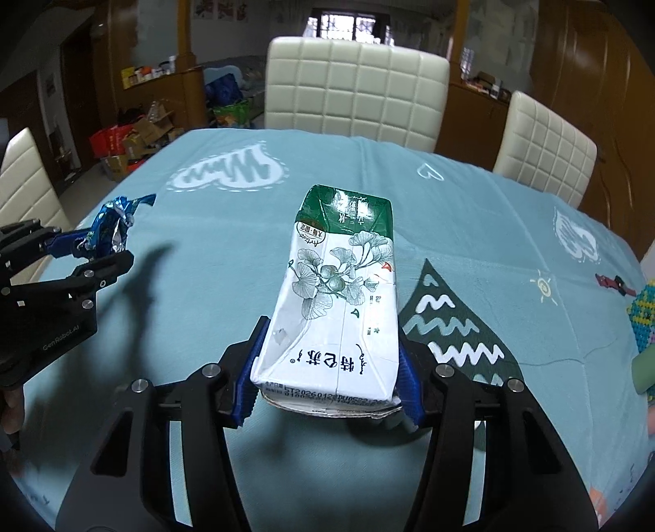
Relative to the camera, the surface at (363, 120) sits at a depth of 0.49 meters.
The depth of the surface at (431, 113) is 0.44 meters.
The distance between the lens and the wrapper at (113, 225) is 0.14 meters.
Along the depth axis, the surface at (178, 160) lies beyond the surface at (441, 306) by 0.15 meters.
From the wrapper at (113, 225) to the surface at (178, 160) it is 0.26 meters.
